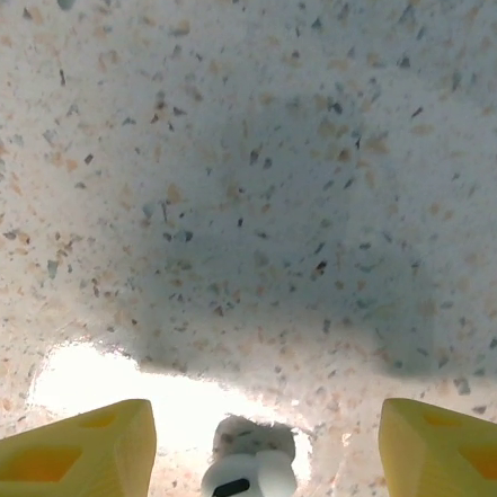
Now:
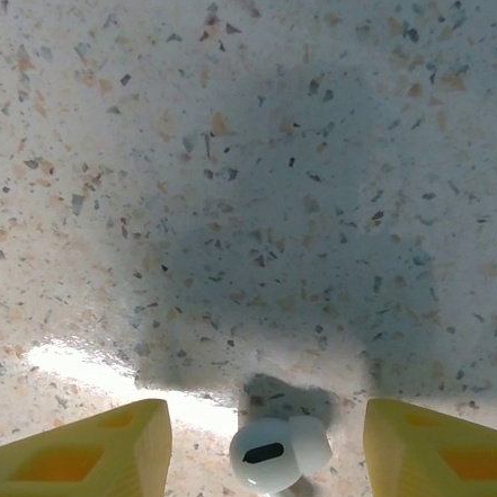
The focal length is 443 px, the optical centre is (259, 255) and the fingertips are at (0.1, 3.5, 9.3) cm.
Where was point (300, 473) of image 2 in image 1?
out of view
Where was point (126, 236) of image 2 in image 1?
[98, 294]
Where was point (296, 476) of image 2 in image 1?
out of view
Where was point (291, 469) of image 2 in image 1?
out of view
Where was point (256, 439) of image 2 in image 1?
[225, 475]
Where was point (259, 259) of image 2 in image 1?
[218, 310]
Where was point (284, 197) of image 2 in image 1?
[236, 254]
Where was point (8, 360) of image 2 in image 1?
out of view
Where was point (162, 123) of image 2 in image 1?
[123, 194]
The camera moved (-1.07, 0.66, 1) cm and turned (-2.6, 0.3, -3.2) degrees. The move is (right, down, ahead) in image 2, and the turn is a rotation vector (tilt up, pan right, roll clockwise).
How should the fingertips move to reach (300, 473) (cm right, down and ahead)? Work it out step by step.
In image 1: out of view, so can't triangulate
Estimated depth ≈ 9.9 cm
Right of the camera = (x − centre x) × depth ÷ focal length = (300 − 259) × 9.9 ÷ 443 = 0.9 cm
Down from the camera = (y − centre y) × depth ÷ focal length = (473 − 255) × 9.9 ÷ 443 = 4.9 cm
From the fingertips = (right, down, depth) − fingertips = (0.9, 4.9, 9.9) − (0.1, 3.5, 9.3) = (0.8, 1.4, 0.6) cm
Between the fingers? maybe
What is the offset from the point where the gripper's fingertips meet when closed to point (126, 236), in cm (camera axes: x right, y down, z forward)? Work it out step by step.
In image 1: (98, 294)
Lens distortion: small
Without the rotation = (98, 294) rotated by (2.6, -0.3, 3.2) degrees = (94, 265)
Disparity in x = 94 − 126 = -32 px
Pixels from centre = 94 − 259 = -165 px
Depth = (focal length × move right − pixels from centre × move ahead) ÷ disparity = (443 × (-1.07) − (-165) × 1) ÷ (-32) = (-474.01 − (-165)) ÷ (-32) = -309.01 ÷ (-32) = 9.7 cm
Right of the camera = (x − centre x) × depth ÷ focal length = (126 − 259) × 9.7 ÷ 443 = -2.9 cm
Down from the camera = (y − centre y) × depth ÷ focal length = (236 − 255) × 9.7 ÷ 443 = -0.4 cm
From the fingertips = (right, down, depth) − fingertips = (-2.9, -0.4, 9.7) − (0.1, 3.5, 9.3) = (-3.0, -3.9, 0.4) cm
Between the fingers? no
